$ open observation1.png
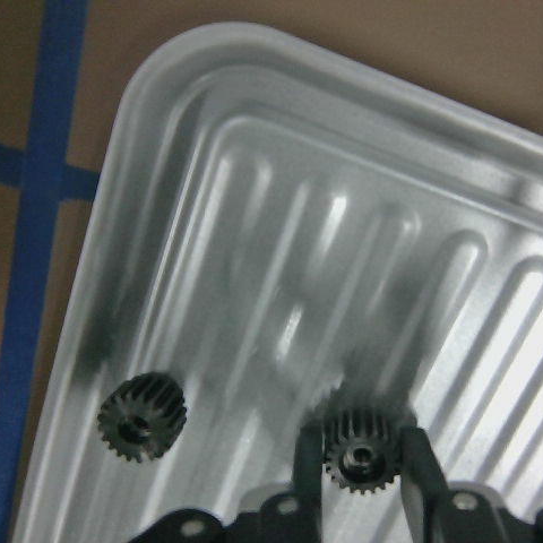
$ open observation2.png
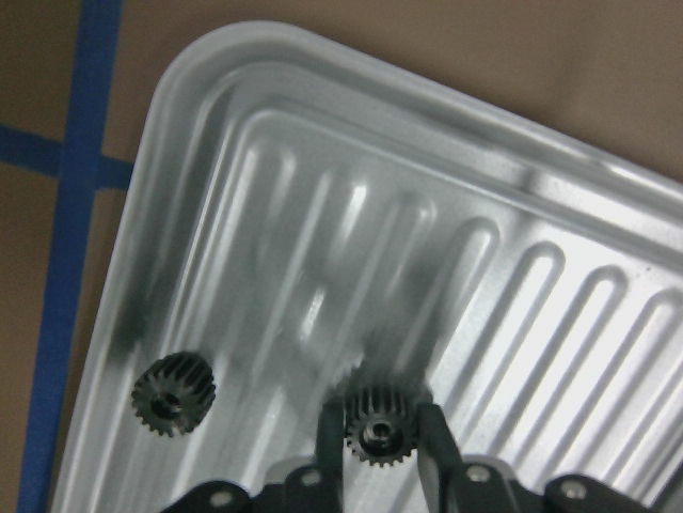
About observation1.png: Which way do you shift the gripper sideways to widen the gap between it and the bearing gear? right
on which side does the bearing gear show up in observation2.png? left
